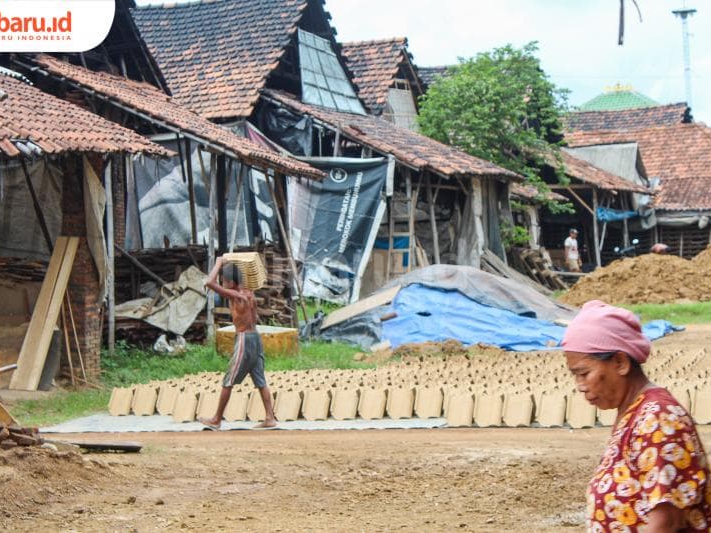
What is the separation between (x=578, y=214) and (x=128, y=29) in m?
19.7

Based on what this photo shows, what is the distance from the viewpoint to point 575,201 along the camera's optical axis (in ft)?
117

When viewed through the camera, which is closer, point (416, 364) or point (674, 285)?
point (416, 364)

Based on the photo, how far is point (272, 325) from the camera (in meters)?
19.5

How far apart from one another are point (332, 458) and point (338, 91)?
1848 centimetres

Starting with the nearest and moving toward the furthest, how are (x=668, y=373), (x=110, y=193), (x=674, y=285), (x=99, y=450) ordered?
(x=99, y=450) → (x=668, y=373) → (x=110, y=193) → (x=674, y=285)

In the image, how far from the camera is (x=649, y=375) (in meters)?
13.1

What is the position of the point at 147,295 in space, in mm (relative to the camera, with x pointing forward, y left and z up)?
(17688, 3327, -464)

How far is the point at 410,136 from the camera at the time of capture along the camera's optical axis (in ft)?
87.7

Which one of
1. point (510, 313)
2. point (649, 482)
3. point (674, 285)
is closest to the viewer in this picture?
point (649, 482)

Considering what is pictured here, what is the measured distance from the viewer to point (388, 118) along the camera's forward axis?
2987cm

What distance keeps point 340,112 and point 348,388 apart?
1505 cm

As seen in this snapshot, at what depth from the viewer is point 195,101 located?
2369 cm

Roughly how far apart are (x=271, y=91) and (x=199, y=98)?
60.9 inches

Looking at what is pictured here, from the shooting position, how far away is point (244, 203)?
72.7 ft

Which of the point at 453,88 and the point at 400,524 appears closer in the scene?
the point at 400,524

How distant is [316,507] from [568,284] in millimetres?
25488

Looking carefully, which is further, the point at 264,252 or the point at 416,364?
the point at 264,252

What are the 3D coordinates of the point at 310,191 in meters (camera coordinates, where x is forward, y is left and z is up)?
(23.70, 0.96, 1.60)

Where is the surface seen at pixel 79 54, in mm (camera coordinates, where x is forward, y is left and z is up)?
(19112, 4772, 3666)

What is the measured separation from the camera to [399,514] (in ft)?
23.4

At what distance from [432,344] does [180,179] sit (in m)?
6.40

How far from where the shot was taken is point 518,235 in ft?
95.5
